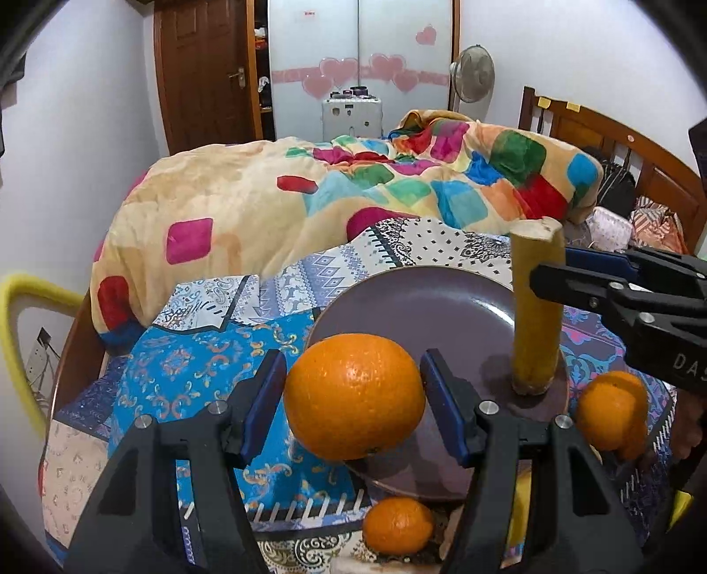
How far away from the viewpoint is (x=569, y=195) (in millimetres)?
439

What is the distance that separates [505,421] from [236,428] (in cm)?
7.9

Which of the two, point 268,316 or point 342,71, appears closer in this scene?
point 268,316

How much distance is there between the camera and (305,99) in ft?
4.975

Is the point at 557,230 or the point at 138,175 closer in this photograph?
the point at 557,230

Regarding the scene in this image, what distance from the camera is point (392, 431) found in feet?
0.299

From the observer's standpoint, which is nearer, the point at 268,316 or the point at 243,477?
the point at 243,477

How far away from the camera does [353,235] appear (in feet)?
1.222

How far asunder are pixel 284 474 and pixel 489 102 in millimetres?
2114

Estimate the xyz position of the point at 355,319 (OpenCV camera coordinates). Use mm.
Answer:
(0, 27, 209)

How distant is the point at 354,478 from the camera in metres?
0.130

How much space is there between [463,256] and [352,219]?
0.528 ft

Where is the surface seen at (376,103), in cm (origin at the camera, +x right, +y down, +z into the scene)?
(12.7, -105.6, 133.0)

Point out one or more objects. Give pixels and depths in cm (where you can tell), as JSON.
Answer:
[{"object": "small orange", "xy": [397, 526]}, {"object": "patterned blue cloth", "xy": [198, 367], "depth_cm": 18.5}, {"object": "purple plate", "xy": [410, 305], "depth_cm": 22.4}, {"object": "colourful duvet", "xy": [354, 194], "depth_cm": 41.2}]

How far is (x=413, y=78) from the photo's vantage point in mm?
1545

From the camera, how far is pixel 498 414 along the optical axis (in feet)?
0.223

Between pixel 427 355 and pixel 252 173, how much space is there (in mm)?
582

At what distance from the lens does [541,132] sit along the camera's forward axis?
3.591 feet
